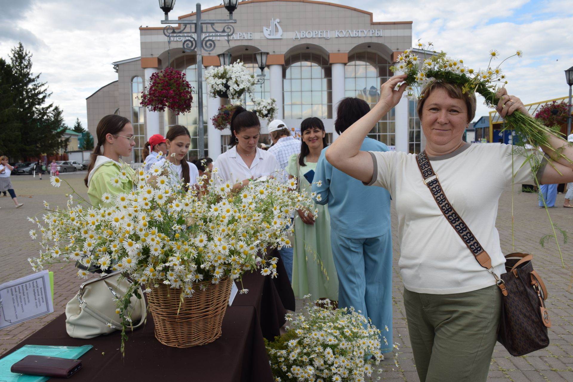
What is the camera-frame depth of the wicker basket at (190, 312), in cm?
181.2
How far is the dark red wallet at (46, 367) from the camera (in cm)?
164.3
